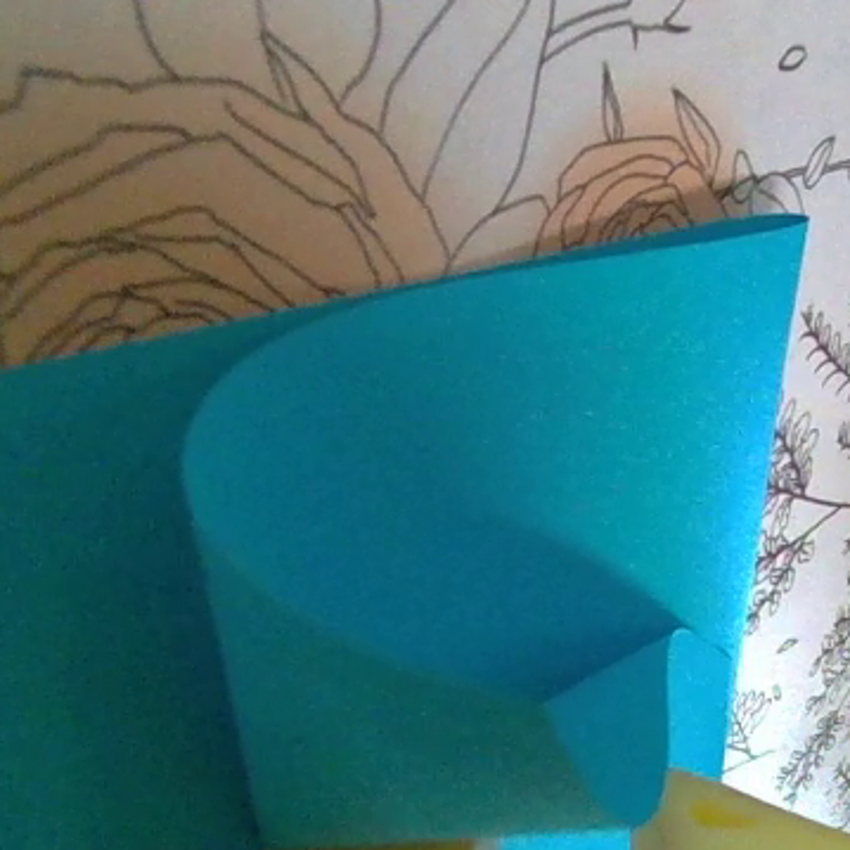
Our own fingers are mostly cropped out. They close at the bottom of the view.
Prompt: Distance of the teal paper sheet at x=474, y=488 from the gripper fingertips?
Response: approx 0.039 m

